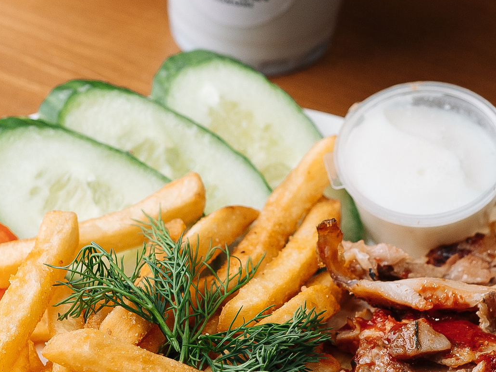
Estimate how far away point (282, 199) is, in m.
0.528
